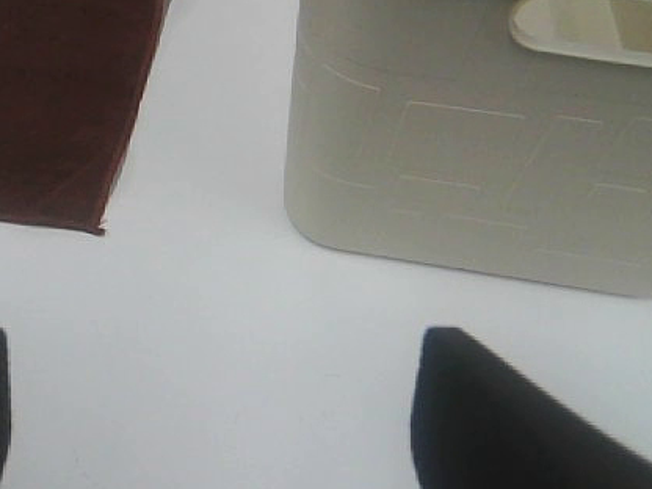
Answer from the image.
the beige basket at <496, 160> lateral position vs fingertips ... 12.6 cm to the right
